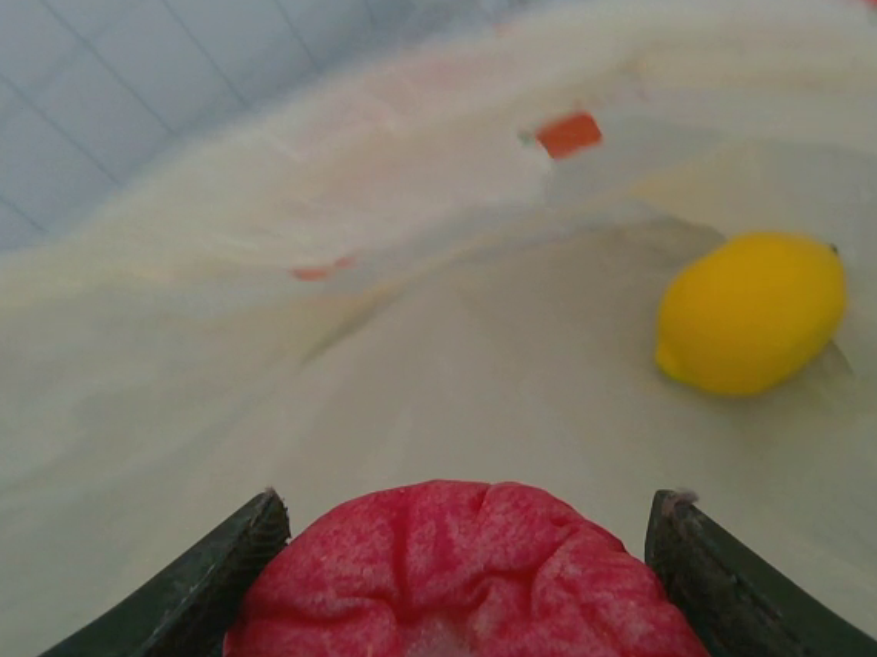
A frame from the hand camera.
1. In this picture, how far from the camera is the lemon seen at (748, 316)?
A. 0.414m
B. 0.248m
B
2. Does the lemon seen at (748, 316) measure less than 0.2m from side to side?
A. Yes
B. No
A
